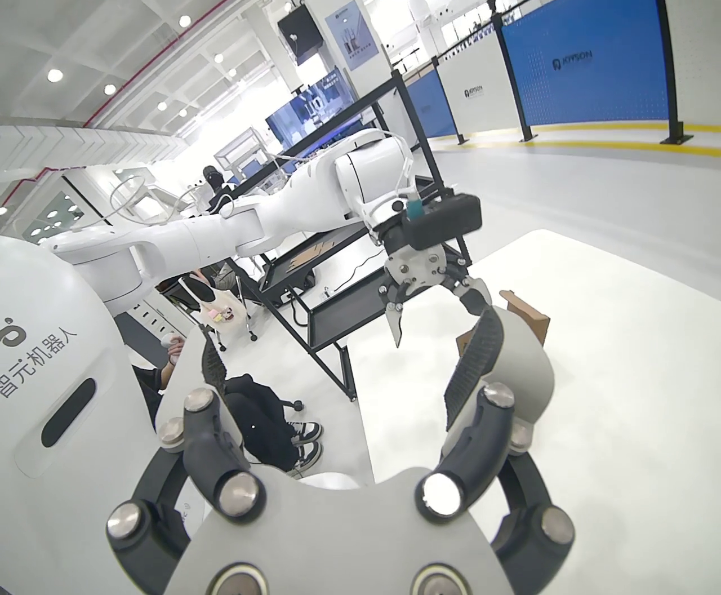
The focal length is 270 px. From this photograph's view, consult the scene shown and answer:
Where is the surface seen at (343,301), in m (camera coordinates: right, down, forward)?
(-0.045, 0.038, 1.357)

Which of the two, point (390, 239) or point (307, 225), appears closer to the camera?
point (390, 239)

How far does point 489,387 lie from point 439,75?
16.431 feet

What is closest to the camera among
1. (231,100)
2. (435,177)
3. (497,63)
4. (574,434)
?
(574,434)

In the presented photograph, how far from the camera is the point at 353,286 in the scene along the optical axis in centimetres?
139.1

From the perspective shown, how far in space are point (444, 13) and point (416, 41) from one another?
21.87 inches

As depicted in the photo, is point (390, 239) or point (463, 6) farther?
point (463, 6)

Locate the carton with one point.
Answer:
[529, 318]

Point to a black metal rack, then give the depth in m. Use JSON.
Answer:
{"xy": [338, 316], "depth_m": 1.272}

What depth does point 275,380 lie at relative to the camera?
1734mm

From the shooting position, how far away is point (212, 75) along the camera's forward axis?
15.576 ft

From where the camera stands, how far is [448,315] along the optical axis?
2.086 feet

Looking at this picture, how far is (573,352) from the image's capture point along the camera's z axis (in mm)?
427

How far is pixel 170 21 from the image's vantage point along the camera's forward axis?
3.355 meters

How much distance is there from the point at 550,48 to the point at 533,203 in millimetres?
1440

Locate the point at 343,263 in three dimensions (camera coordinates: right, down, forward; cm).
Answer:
(-9.1, -28.4, 256.9)

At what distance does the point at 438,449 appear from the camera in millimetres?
425

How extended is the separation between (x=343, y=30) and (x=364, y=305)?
4818mm

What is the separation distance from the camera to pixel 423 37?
410.0cm
